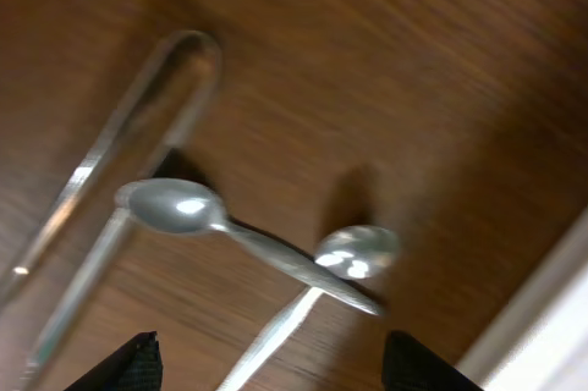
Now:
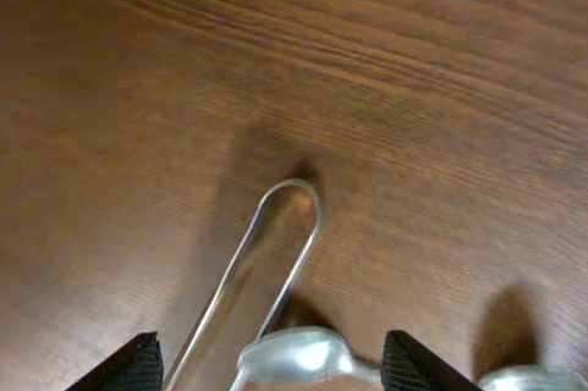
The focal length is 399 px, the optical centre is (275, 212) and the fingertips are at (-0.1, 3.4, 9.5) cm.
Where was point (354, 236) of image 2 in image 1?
[240, 106]
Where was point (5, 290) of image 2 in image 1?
out of view
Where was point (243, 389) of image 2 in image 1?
[121, 239]
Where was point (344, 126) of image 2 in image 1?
[248, 1]
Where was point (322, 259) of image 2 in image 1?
[209, 123]
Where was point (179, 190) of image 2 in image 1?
[86, 35]
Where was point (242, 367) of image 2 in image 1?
[122, 205]
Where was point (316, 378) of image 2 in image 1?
[190, 230]
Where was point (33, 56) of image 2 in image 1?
out of view
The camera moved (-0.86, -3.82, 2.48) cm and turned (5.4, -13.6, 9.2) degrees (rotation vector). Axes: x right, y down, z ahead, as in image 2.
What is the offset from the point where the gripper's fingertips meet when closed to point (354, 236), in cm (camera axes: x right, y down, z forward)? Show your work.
Match in image 1: (240, 106)
Lens distortion: small
Corrected for the turn = (240, 106) rotated by (-5.4, 13.6, -9.2) degrees = (321, 144)
Disparity in y = 144 − 236 = -92 px
Pixels from centre = 144 − 212 = -68 px
Depth = (focal length × move down − pixels from centre × move ahead) / disparity = (399 × (-3.82) − (-68) × 2.48) / (-92) = (-1524.18 − (-168.64)) / (-92) = -1355.54 / (-92) = 14.7 cm
Right of the camera = (x − centre x) × depth / focal length = (354 − 275) × 14.7 / 399 = 2.9 cm
Down from the camera = (y − centre y) × depth / focal length = (236 − 212) × 14.7 / 399 = 0.9 cm
From the fingertips = (right, down, depth) − fingertips = (2.9, 0.9, 14.7) − (-0.1, 3.4, 9.5) = (3.0, -2.5, 5.2) cm
Between the fingers? no
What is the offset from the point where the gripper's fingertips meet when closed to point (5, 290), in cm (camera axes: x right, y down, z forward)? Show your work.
Match in image 1: out of view, so can't triangulate
Estimated depth ≈ 19.2 cm
Right of the camera ≈ -13.2 cm
Down from the camera ≈ 3.8 cm
From the fingertips = (right, down, depth) − fingertips = (-13.2, 3.8, 19.2) − (-0.1, 3.4, 9.5) = (-13.1, 0.4, 9.7) cm
Between the fingers? no
